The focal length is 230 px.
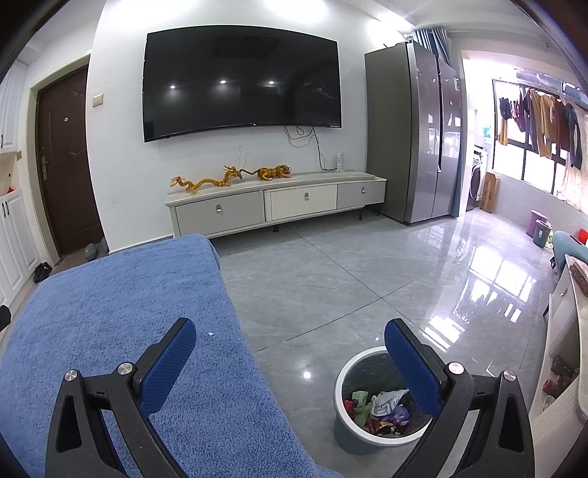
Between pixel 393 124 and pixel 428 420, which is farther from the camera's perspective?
pixel 393 124

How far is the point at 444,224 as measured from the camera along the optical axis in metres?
1.965

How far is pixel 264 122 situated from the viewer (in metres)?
1.434

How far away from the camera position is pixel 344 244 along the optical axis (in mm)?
1564

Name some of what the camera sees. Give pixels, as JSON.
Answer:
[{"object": "bin", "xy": [353, 438]}, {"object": "window", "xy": [517, 160]}, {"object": "glossy floor", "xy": [489, 279]}]

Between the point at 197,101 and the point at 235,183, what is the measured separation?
659mm

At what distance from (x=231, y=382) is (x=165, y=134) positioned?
1523mm

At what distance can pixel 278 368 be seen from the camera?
713mm

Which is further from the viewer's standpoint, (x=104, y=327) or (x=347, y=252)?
(x=347, y=252)

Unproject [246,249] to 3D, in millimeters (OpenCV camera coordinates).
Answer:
(-300, -44, 1508)

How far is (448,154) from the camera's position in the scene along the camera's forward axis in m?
1.703

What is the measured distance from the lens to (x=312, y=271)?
4.134ft

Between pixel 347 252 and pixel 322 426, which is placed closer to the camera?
pixel 322 426

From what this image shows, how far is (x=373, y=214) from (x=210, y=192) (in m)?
1.569

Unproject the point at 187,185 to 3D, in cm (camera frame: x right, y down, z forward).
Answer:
(-71.4, -48.7, 139.4)

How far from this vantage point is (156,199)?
1374 millimetres

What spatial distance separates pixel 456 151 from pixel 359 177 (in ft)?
4.232

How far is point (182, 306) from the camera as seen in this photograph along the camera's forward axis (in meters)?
0.318
